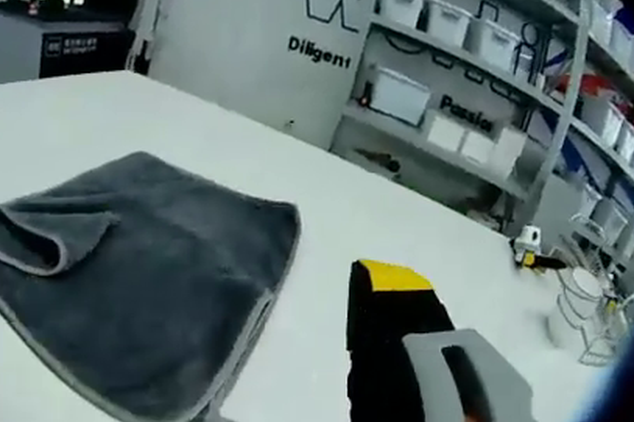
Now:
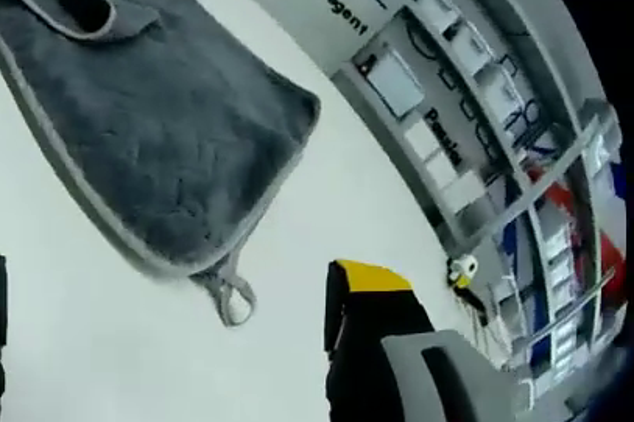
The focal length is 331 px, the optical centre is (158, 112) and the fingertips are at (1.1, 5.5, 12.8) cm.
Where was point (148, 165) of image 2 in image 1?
[128, 359]
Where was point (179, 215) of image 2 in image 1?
[152, 391]
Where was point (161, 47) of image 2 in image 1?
[124, 243]
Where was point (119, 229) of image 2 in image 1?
[115, 411]
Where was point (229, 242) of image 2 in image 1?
[207, 394]
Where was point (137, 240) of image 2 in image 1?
[131, 415]
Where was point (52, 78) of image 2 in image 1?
[37, 315]
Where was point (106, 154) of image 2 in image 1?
[93, 363]
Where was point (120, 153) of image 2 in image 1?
[104, 358]
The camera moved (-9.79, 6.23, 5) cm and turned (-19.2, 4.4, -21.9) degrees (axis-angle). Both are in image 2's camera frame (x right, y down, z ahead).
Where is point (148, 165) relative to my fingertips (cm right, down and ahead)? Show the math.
Same point in image 1: (128, 359)
Lens distortion: too large to triangulate
Estimated depth ≈ 21.2 cm
Right of the camera = (x - centre x) · depth / focal length = (148 - 158) · 21.2 / 331 = -0.6 cm
Down from the camera = (y - centre y) · depth / focal length = (165 - 112) · 21.2 / 331 = 3.4 cm
From the fingertips = (right, down, depth) - fingertips = (-0.6, 3.4, 21.2) - (1.1, 5.5, 12.8) = (-1.7, -2.1, 8.4) cm
Between the fingers? no
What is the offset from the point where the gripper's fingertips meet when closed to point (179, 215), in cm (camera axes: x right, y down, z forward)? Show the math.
Same point in image 1: (152, 391)
Lens distortion: too large to triangulate
Estimated depth ≈ 19.5 cm
Right of the camera ≈ 1.3 cm
Down from the camera ≈ 6.3 cm
From the fingertips = (right, down, depth) - fingertips = (1.3, 6.3, 19.5) - (1.1, 5.5, 12.8) = (0.2, 0.8, 6.7) cm
Between the fingers? no
